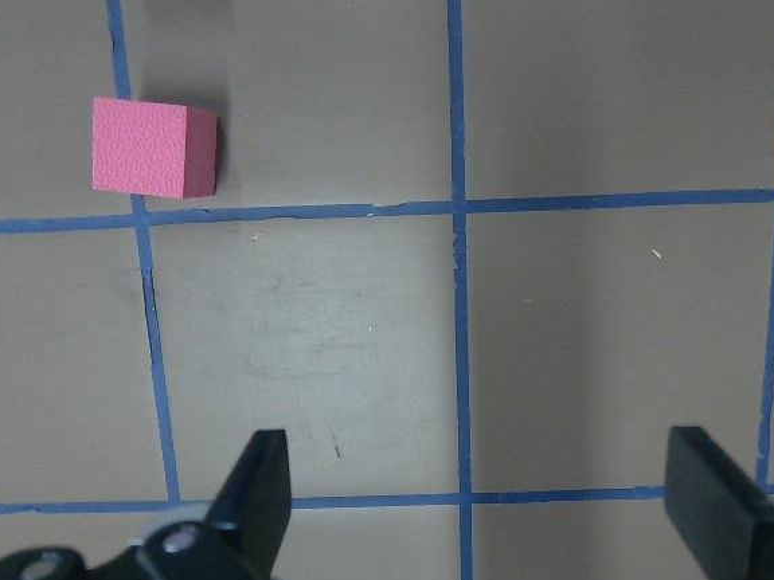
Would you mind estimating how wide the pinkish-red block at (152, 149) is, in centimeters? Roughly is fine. 8
